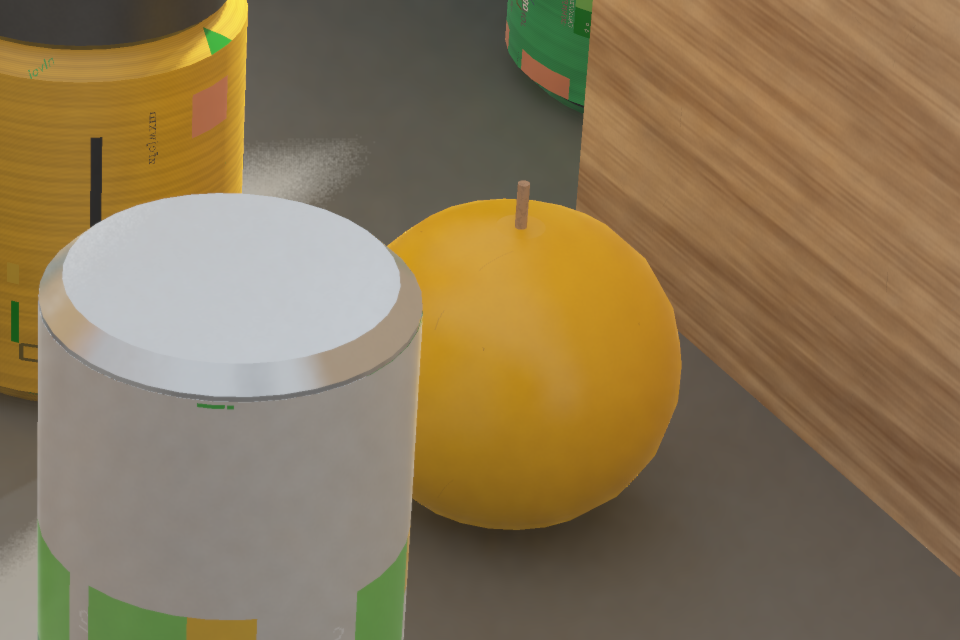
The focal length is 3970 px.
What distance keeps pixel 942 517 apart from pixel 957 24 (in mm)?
109

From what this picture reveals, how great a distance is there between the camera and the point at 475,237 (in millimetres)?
813

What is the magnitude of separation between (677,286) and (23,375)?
0.503ft

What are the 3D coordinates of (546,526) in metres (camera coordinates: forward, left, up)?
(0.827, -0.014, -0.043)

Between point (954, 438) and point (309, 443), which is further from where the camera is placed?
point (954, 438)

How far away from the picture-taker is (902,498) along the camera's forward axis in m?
0.84

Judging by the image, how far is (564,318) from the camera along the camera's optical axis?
2.626ft

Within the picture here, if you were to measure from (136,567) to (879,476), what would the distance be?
0.23 m

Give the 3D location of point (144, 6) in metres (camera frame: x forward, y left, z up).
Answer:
(0.822, 0.069, 0.065)

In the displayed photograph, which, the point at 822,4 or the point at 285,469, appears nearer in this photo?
the point at 285,469

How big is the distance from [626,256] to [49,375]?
180 millimetres

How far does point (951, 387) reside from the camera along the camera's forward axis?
820 millimetres

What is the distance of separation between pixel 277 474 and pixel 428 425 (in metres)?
0.14

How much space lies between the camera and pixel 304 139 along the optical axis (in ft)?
3.22

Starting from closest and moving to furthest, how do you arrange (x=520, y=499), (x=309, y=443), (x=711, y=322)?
(x=309, y=443) → (x=520, y=499) → (x=711, y=322)

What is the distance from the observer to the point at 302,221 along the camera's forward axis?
0.70 metres

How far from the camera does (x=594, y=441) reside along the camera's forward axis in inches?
31.71

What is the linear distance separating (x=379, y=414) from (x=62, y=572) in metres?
0.07

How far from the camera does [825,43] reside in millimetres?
833

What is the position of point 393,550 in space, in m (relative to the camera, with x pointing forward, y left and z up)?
(0.694, 0.015, -0.040)

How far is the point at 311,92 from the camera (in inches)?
39.50

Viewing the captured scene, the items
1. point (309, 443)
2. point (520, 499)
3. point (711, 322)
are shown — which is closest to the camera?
point (309, 443)
